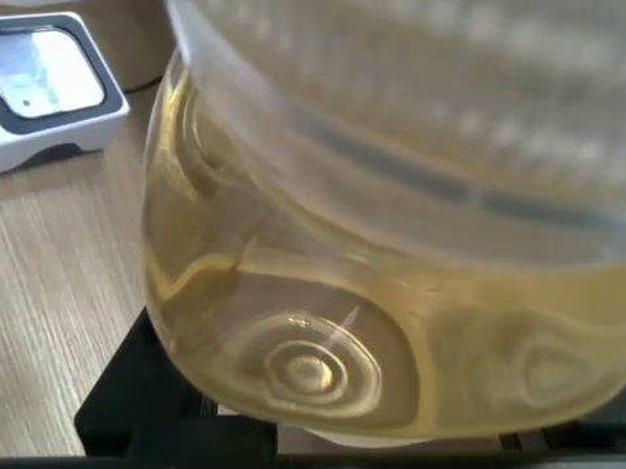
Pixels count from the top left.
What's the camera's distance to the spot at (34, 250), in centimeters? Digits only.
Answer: 32.7
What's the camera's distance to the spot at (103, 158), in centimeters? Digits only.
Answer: 39.0
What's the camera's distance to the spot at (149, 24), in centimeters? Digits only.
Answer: 48.3
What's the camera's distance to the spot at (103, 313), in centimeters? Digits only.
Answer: 34.9
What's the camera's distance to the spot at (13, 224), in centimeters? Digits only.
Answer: 32.2
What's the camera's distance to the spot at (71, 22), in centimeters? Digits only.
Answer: 32.7
